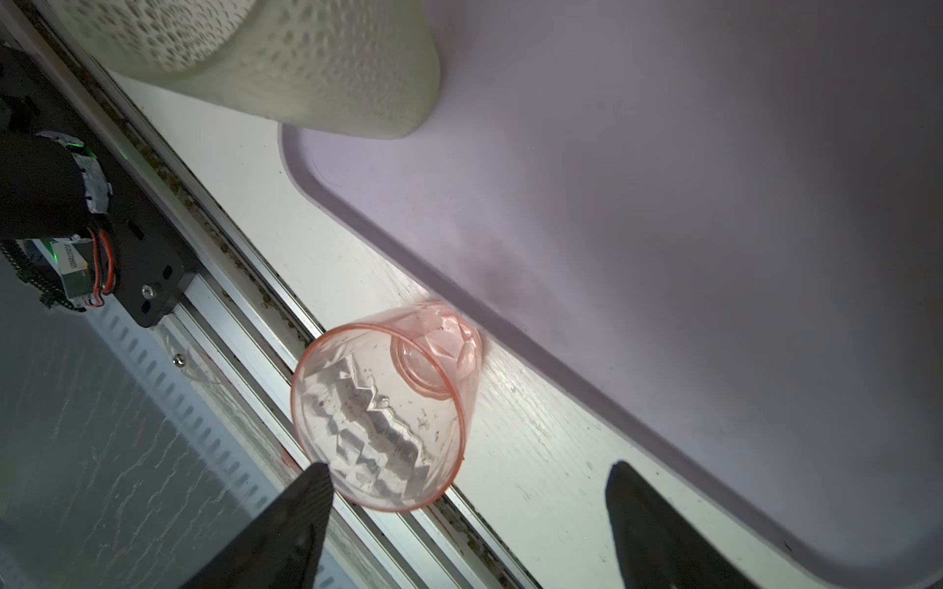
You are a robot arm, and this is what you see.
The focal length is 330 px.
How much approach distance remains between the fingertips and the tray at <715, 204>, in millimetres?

I'd say 88 millimetres.

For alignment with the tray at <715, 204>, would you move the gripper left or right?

Right, no doubt.

